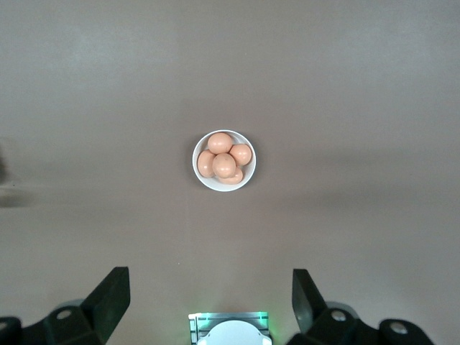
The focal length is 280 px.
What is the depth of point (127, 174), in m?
0.582
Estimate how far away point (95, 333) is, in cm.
8.7
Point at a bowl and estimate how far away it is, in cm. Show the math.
Pixel: (223, 161)
Edge pixels: (192, 160), (255, 160)
Size in the image = 255 − 192 = 63 px
Physical size ≈ 12.1 cm
Depth = focal length × physical size ÷ size in the image = 280 × 12.1 ÷ 63 = 53.8 cm
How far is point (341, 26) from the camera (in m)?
0.502
